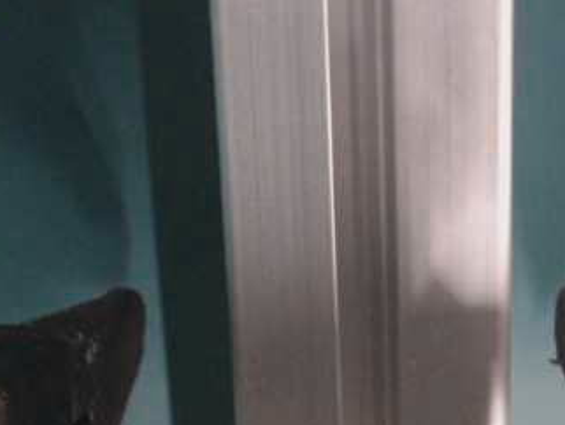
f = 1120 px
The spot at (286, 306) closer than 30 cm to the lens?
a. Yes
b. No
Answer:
a. Yes
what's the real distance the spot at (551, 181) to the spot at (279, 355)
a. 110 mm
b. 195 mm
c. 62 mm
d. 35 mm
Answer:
c. 62 mm
